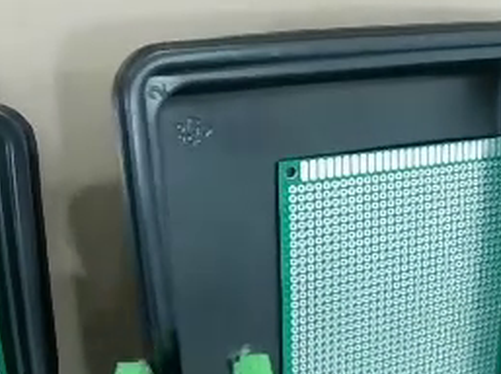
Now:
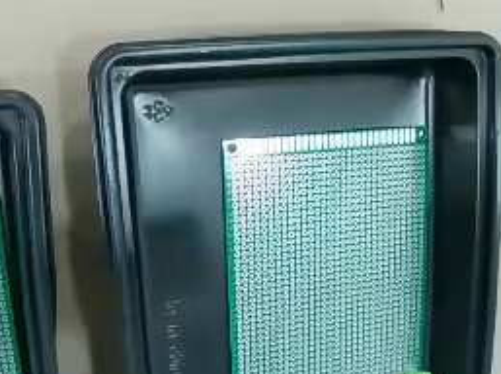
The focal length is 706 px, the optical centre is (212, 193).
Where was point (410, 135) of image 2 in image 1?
[489, 149]
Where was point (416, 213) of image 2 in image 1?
[497, 241]
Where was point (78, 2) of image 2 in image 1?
out of view
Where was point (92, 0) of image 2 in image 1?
out of view
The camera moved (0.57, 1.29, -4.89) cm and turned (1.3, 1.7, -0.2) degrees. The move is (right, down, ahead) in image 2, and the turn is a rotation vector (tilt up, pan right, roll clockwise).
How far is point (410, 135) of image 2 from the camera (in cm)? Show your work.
In image 1: (489, 149)
Lens distortion: too large to triangulate
Estimated depth: about 25.5 cm
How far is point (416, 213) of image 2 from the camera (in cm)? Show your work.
In image 1: (497, 241)
Lens distortion: too large to triangulate
Estimated depth: about 26.2 cm
